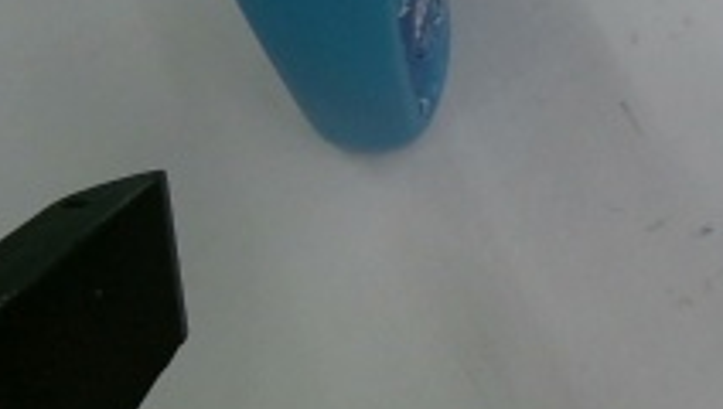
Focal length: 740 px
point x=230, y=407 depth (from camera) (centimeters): 25.5
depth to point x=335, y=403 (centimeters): 25.0
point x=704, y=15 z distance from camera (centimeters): 25.9
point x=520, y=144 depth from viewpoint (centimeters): 25.9
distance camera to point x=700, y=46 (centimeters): 25.6
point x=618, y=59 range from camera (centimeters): 26.0
